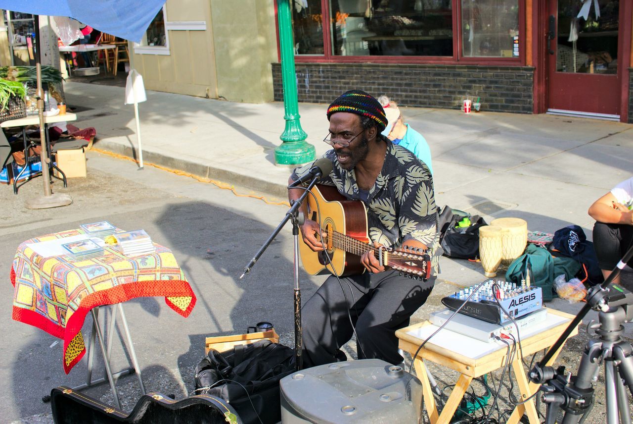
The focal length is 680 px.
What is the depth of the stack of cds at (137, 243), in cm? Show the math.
Opposite edges: (118, 246), (152, 240)
Actual span across the view ≈ 20.0 cm
Span in the image = sqrt((152 - 118)^2 + (246 - 240)^2) = 35 px
Distance from the camera = focal length * actual span / span in the image = 680 * 20.0 / 35 = 388.6 cm
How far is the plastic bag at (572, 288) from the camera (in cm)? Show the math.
Opposite edges: (555, 289), (586, 289)
Actual span across the view ≈ 22.9 cm
Span in the image = 586 - 555 = 31 px
Distance from the camera = focal length * actual span / span in the image = 680 * 22.9 / 31 = 502.3 cm
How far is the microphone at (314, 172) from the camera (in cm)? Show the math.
Opposite edges: (290, 188), (327, 158)
Actual span across the view ≈ 25.2 cm
Span in the image = sqrt((327 - 290)^2 + (188 - 158)^2) = 48 px
Distance from the camera = focal length * actual span / span in the image = 680 * 25.2 / 48 = 357.0 cm
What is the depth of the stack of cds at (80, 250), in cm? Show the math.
Opposite edges: (67, 255), (102, 247)
Actual span across the view ≈ 20.7 cm
Span in the image = sqrt((102 - 67)^2 + (255 - 247)^2) = 36 px
Distance from the camera = focal length * actual span / span in the image = 680 * 20.7 / 36 = 391.0 cm
